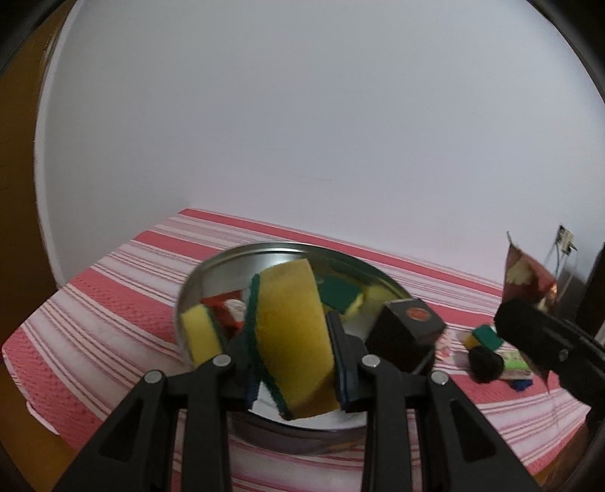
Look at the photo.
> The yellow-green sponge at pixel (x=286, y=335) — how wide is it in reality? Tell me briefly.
The yellow-green sponge at pixel (x=286, y=335) is roughly 3.2 cm across.
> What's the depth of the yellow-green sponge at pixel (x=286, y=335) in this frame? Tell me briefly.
Measured from the camera, the yellow-green sponge at pixel (x=286, y=335) is 8.5 cm away.
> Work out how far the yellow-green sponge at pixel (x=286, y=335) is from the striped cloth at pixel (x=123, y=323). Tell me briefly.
The yellow-green sponge at pixel (x=286, y=335) and the striped cloth at pixel (x=123, y=323) are 30.5 cm apart.
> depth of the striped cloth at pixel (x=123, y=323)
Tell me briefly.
The range from the camera to the striped cloth at pixel (x=123, y=323) is 25.2 cm.
